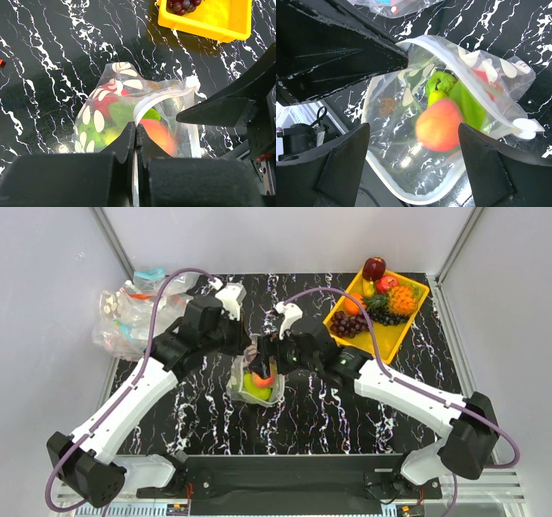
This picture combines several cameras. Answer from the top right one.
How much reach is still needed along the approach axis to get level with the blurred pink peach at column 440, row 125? Estimated 3.8cm.
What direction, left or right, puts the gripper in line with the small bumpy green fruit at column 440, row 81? From what I can see, right.
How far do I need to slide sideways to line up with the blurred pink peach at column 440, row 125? 3.3cm to the right, more or less.
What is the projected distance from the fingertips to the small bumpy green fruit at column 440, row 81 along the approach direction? Estimated 12.9cm.
